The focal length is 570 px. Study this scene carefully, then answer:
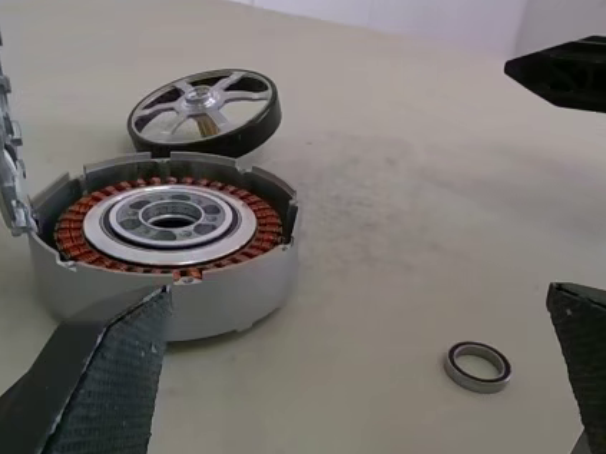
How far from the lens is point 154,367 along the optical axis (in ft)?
0.302

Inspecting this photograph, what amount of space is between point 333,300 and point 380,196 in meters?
0.103

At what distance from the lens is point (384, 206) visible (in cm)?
29.9

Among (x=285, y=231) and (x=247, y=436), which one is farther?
(x=285, y=231)

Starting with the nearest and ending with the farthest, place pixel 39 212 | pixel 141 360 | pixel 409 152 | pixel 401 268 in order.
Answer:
pixel 141 360 < pixel 39 212 < pixel 401 268 < pixel 409 152

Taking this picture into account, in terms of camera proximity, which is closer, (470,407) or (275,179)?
(470,407)

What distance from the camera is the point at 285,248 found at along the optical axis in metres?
0.193

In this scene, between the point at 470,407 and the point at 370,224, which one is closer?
the point at 470,407

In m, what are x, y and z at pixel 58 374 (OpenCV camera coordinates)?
(-0.029, 0.018, 0.065)

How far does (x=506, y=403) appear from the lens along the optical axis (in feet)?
0.589

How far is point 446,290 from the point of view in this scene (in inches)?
9.22

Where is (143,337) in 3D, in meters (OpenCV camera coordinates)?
(-0.025, 0.018, 0.088)

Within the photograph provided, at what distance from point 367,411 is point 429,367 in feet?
0.106

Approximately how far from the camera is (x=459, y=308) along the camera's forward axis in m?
0.224

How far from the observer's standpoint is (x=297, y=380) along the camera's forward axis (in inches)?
7.10

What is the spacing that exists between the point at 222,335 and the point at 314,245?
0.075 metres

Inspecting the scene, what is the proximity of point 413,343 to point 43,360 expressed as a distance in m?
0.155

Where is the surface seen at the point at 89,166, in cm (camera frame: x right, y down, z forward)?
(-8.6, -2.4, 22.6)

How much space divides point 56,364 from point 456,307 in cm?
18.3

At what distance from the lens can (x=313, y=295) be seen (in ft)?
0.731

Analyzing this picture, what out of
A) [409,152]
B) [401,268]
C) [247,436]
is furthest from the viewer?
[409,152]

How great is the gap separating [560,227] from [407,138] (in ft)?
0.439

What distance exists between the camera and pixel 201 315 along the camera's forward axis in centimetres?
17.9
